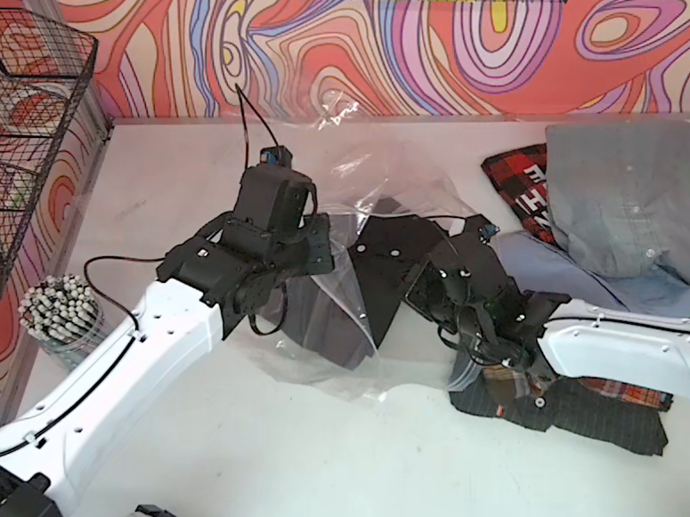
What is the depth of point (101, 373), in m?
0.467
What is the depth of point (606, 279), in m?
0.931
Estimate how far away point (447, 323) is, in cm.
75.4
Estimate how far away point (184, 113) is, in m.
1.259
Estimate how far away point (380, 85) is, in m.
1.216
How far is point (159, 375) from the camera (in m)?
0.493
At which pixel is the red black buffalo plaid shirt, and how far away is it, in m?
(521, 177), 1.088 m
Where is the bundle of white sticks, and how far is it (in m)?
(63, 308), 0.769 m
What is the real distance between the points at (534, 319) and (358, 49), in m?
0.652
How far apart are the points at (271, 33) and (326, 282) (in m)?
0.521
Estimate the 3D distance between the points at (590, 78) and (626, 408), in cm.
61.2
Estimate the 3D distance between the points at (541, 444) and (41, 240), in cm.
83.4
